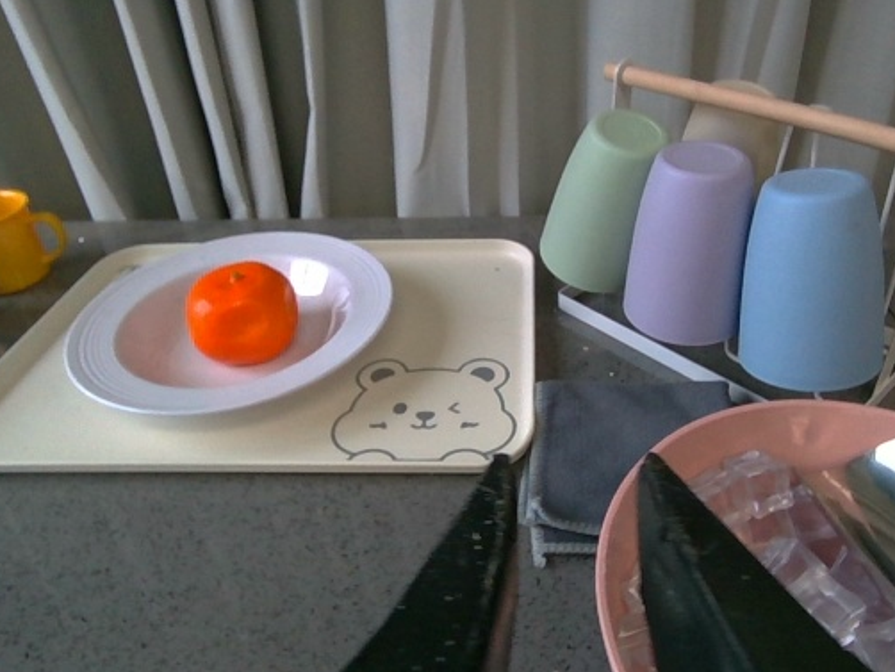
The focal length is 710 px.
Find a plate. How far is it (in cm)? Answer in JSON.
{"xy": [132, 359], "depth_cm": 47.6}
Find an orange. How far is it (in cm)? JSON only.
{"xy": [243, 302], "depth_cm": 47.1}
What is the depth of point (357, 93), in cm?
65.3
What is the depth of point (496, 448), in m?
0.431
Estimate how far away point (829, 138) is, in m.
0.454
